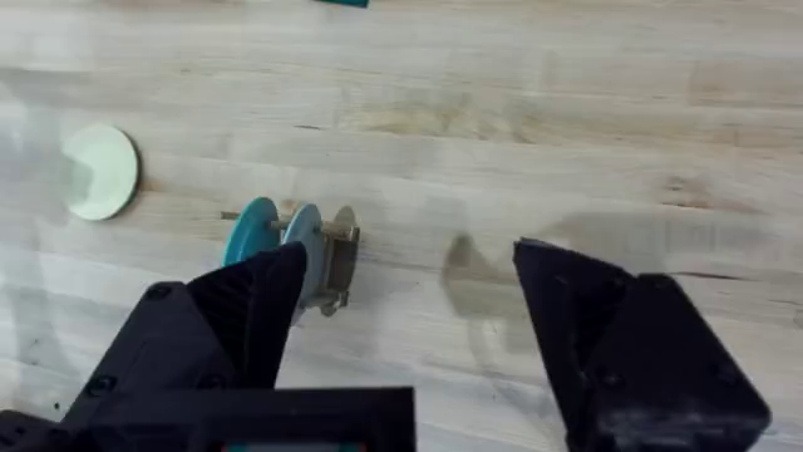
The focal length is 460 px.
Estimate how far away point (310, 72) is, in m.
0.499
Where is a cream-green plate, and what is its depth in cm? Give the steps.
Position in the image: (102, 163)
Endpoints: (99, 124), (102, 218)
Span in pixels = √((102 − 99)² + (218 − 124)²) = 94 px
Physical span ≈ 11.6 cm
Distance = focal length × physical span ÷ span in pixels = 460 × 11.6 ÷ 94 = 56.8 cm
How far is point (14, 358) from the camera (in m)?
0.571
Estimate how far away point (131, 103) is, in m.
0.554
